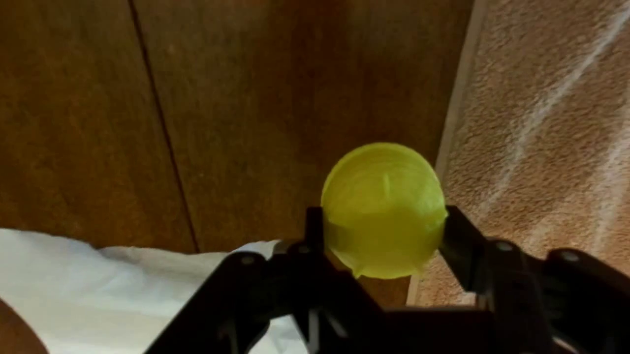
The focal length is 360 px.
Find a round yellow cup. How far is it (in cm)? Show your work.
Position in the image: (384, 207)
Edge pixels: (377, 142), (390, 278)
Size in the image = sqrt((390 - 377)^2 + (278 - 142)^2) = 137 px
Actual size ≈ 5.7 cm
Depth = focal length * actual size / size in the image = 360 * 5.7 / 137 = 15.0 cm
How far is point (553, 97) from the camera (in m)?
0.18
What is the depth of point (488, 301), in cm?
9.7
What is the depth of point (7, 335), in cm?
24.6
